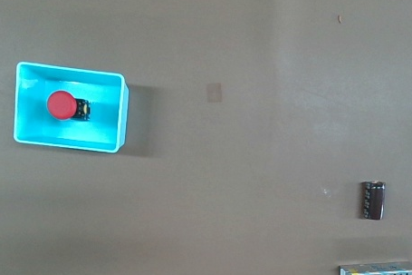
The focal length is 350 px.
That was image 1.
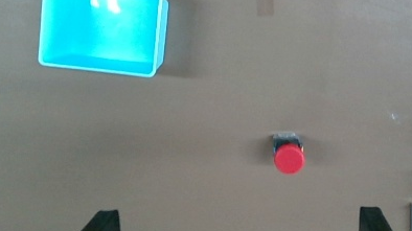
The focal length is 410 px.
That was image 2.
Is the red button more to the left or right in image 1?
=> Left
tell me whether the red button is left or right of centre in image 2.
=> Right
